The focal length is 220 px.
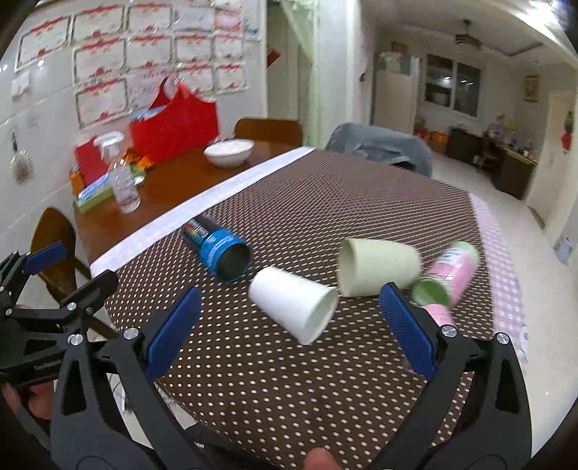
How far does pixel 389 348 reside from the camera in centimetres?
22.1

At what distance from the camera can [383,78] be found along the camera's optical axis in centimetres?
287.9

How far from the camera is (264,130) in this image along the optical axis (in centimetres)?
108.5

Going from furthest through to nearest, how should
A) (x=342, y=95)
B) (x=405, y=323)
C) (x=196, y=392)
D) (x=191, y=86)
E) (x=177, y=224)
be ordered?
(x=342, y=95) → (x=191, y=86) → (x=177, y=224) → (x=196, y=392) → (x=405, y=323)

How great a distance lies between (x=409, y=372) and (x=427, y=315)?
0.635ft

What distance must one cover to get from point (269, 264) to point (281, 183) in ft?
0.962

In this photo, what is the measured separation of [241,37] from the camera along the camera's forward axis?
3.519 feet

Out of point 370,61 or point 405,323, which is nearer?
point 405,323

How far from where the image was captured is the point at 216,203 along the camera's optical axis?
502 millimetres

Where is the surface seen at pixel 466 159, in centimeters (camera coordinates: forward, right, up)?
(330.0, 356.7, 128.9)

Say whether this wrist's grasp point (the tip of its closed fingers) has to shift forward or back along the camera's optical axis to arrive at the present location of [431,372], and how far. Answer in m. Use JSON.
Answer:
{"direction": "back", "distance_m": 0.074}

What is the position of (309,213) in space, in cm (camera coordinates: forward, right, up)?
(46.7, 4.0, 2.2)

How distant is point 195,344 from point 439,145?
4.994 m

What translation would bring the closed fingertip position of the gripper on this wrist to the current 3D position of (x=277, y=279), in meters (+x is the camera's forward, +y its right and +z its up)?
(0.116, -0.015, -0.026)

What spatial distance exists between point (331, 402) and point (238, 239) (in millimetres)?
238

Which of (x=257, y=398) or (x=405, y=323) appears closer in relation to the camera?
(x=405, y=323)

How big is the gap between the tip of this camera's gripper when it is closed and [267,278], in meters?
0.127

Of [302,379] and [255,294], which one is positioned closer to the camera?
[302,379]

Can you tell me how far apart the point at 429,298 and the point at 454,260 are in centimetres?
6.7

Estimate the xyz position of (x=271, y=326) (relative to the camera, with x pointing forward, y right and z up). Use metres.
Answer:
(0.254, -0.022, -0.127)

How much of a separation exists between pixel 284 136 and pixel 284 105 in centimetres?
152.8

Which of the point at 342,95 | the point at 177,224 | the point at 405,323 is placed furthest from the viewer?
the point at 342,95

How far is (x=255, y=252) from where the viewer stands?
36.9 cm

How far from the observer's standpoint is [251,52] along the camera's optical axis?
3.978 ft

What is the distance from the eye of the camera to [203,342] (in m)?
0.228

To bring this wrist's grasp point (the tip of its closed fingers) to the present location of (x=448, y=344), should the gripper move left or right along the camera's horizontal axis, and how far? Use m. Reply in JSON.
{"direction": "right", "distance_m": 0.056}

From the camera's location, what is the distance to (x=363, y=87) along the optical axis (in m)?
2.533
